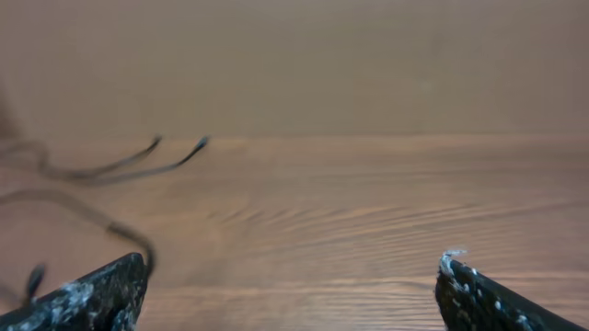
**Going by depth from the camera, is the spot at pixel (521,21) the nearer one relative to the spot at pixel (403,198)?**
no

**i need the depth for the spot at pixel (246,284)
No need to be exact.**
30 cm

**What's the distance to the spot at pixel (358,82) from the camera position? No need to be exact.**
59 cm

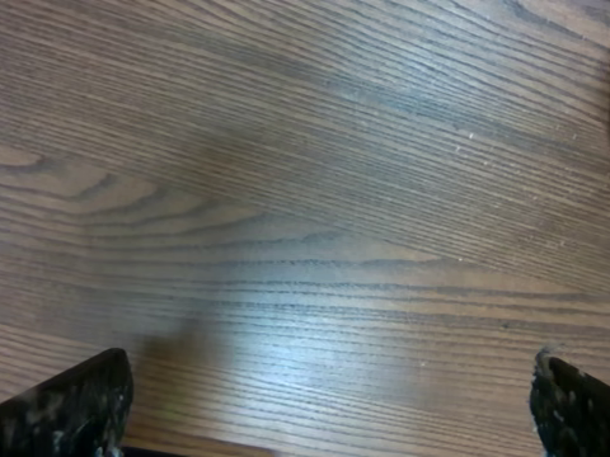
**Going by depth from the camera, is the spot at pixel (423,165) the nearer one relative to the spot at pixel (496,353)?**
yes

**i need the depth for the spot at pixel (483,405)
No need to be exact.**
30 cm

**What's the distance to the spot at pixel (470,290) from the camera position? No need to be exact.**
27 cm

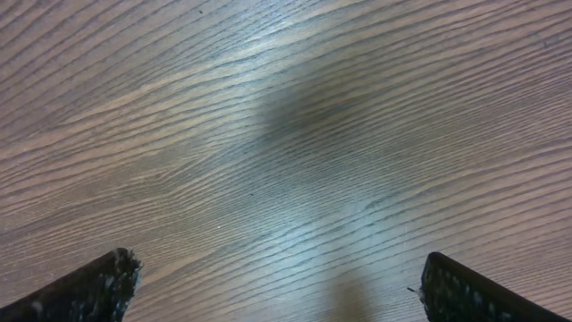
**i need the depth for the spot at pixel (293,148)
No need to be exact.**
25 cm

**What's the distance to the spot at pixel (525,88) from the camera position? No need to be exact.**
23 cm

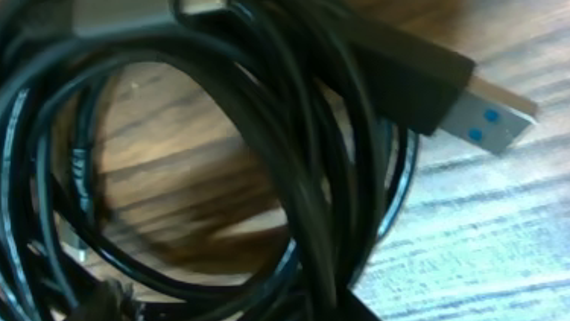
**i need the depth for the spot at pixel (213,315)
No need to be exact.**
12 cm

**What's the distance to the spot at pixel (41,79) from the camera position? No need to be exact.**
10 cm

